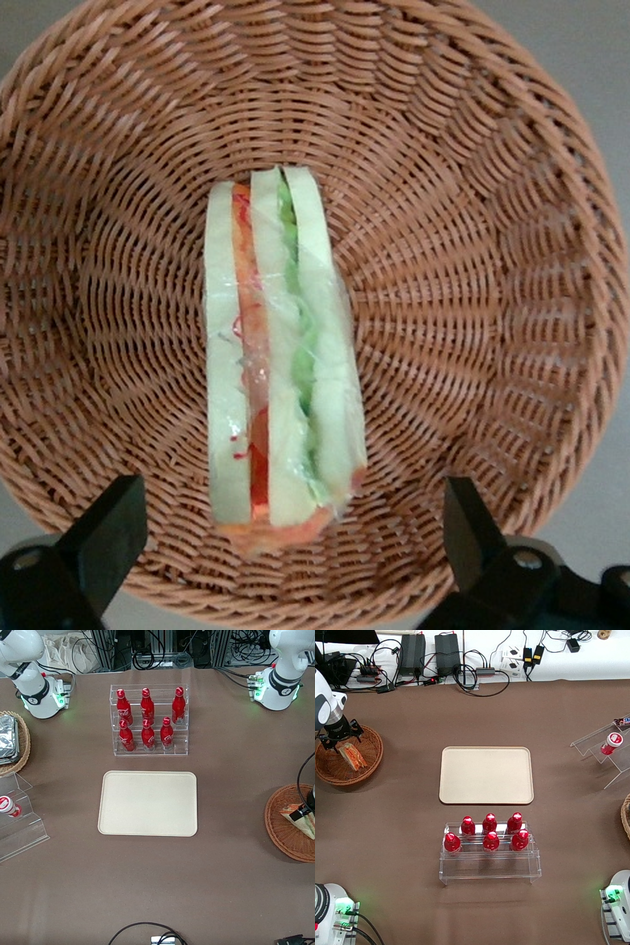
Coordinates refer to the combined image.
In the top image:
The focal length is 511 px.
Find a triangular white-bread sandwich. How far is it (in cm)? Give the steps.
Location: (282, 361)
Endpoints: (206, 362), (354, 355)
Span in pixels = √((354 − 206)² + (362 − 355)²) = 148 px
Real span ≈ 5.1 cm
Depth = focal length × real span ÷ span in pixels = 511 × 5.1 ÷ 148 = 17.6 cm
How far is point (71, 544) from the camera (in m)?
0.113
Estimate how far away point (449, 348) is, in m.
0.246
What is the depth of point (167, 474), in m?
0.267
